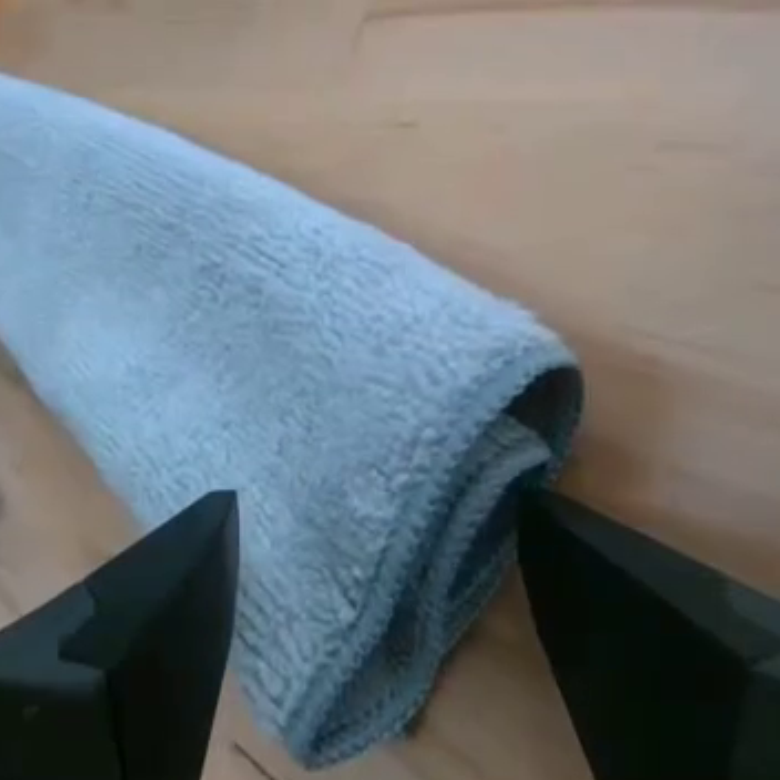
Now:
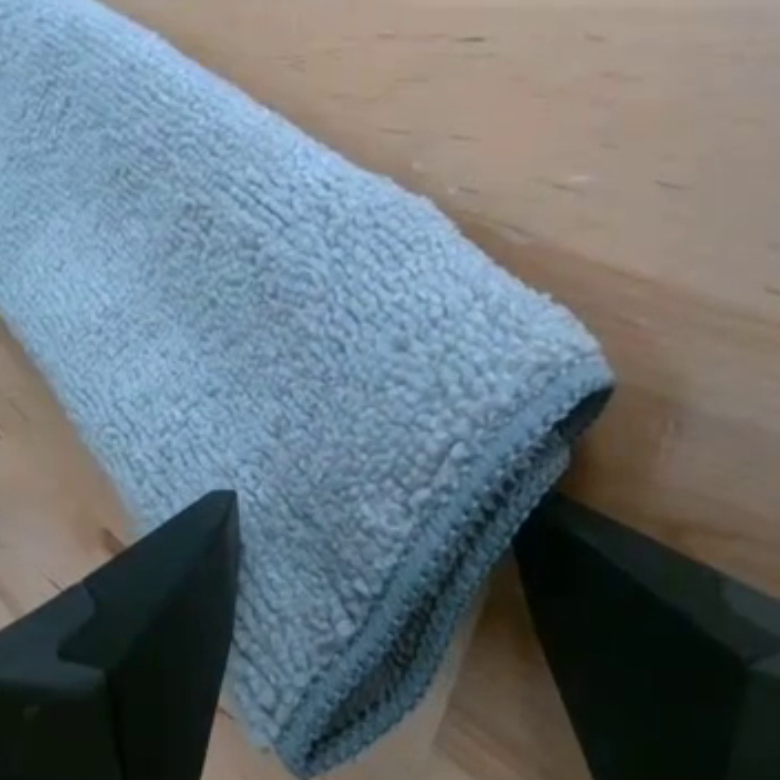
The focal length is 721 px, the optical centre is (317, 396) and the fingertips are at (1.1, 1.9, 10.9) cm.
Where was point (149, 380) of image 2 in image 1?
[169, 421]
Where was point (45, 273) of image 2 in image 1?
[76, 345]
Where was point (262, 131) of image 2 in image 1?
[262, 194]
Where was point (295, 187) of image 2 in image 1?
[291, 236]
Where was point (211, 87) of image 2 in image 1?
[218, 166]
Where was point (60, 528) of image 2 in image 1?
[75, 559]
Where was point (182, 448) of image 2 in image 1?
[197, 477]
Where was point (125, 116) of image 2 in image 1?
[144, 200]
